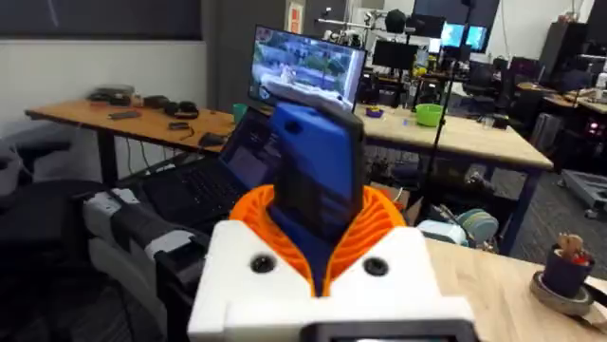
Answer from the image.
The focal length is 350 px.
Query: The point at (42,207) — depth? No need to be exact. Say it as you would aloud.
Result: one hundred fifty-two centimetres
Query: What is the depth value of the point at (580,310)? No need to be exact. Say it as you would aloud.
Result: sixty-six centimetres
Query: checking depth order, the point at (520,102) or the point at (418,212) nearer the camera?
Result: the point at (418,212)
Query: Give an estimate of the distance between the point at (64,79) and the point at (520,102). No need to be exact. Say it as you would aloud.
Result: five hundred twenty-six centimetres
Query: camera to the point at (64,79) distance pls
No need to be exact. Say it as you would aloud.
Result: two hundred one centimetres
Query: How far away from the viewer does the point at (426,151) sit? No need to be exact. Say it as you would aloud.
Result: two hundred one centimetres
